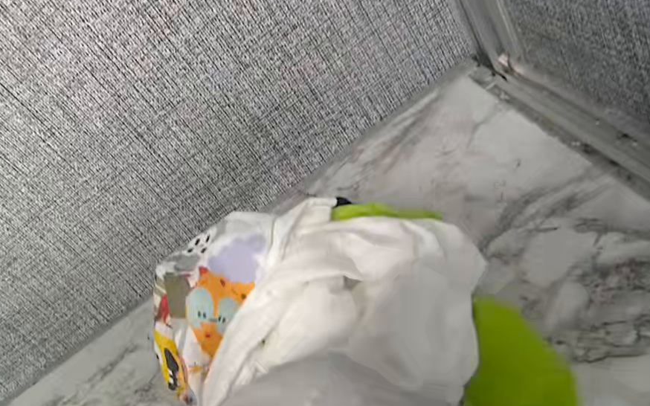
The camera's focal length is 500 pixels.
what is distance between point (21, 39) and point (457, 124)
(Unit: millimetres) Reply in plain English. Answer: Looks like 504 mm.
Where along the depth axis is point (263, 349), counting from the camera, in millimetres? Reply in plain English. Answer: That's 339 mm.
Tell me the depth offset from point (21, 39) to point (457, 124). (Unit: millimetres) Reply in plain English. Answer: By about 115 mm.
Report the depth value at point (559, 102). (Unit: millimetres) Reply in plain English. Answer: That's 627 mm.
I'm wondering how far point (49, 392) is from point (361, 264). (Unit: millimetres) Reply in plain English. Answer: Estimated: 578 mm.
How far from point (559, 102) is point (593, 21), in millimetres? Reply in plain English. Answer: Roughly 118 mm in a straight line.
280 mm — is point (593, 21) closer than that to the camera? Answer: No
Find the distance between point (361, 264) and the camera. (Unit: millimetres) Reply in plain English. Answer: Point (361, 264) sits about 372 mm away.
